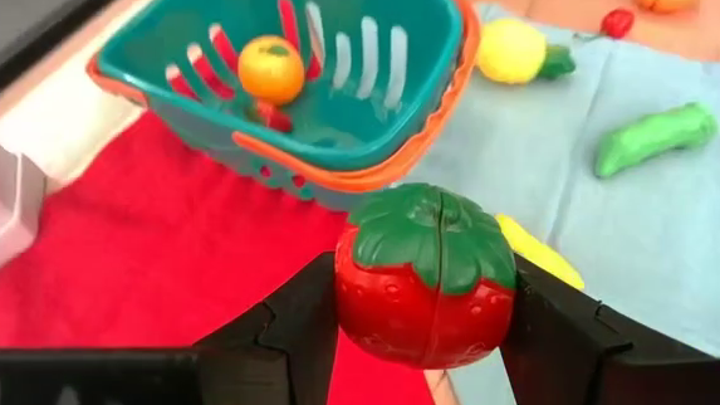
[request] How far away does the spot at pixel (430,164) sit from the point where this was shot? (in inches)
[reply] approx. 12.0 in
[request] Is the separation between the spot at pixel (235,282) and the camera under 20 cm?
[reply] no
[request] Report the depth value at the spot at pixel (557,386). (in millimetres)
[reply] approx. 63 mm
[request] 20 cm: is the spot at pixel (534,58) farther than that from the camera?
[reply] yes
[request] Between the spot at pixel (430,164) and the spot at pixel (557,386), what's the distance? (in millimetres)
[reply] approx. 250 mm
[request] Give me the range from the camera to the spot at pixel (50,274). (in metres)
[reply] approx. 0.285 m
